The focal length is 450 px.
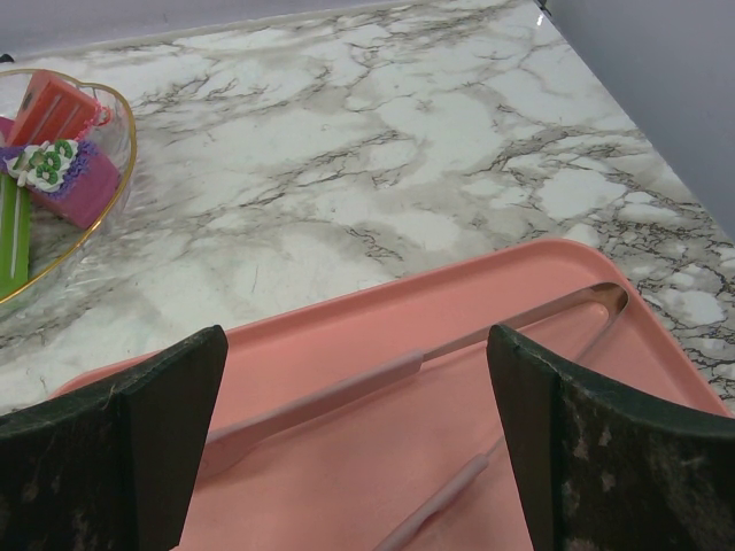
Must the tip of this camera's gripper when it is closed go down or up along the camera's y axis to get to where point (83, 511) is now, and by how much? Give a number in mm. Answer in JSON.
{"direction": "down", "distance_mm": 21}

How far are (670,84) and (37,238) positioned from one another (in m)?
0.45

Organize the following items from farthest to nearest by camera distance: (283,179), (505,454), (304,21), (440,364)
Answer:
(304,21) > (283,179) > (440,364) > (505,454)

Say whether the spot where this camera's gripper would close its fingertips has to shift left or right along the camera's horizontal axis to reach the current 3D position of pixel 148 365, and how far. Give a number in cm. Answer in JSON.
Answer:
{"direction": "left", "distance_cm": 4.8}

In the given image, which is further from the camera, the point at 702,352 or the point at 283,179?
the point at 283,179

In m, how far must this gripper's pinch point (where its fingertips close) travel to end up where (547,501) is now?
0.07

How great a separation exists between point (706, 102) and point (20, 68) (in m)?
0.56

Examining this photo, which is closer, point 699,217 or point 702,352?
point 702,352

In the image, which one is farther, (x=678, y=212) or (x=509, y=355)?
(x=678, y=212)

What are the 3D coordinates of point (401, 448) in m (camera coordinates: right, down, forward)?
(0.014, 0.077, 0.204)

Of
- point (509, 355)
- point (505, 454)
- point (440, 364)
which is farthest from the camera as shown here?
point (440, 364)

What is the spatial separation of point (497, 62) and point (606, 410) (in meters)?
0.37

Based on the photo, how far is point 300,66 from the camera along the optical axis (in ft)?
1.27

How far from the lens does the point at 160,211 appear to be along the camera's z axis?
0.976 ft

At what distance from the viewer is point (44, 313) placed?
25.6cm

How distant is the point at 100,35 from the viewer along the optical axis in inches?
16.89

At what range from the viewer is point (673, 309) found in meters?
0.24

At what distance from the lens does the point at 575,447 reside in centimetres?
8.5

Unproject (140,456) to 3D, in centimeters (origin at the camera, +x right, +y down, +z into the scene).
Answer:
(-5.0, 3.8, 9.6)

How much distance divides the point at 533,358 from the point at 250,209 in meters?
0.23

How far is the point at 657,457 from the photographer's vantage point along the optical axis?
60 mm

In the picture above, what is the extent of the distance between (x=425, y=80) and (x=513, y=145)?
10.0 cm

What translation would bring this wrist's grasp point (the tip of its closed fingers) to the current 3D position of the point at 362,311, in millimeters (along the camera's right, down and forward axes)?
(1, -2, 93)

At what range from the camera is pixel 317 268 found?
266 mm

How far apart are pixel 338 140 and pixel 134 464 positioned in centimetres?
27.6

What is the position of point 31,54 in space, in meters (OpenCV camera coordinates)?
(-0.322, -0.213, 0.422)

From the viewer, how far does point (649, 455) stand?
6.2 centimetres
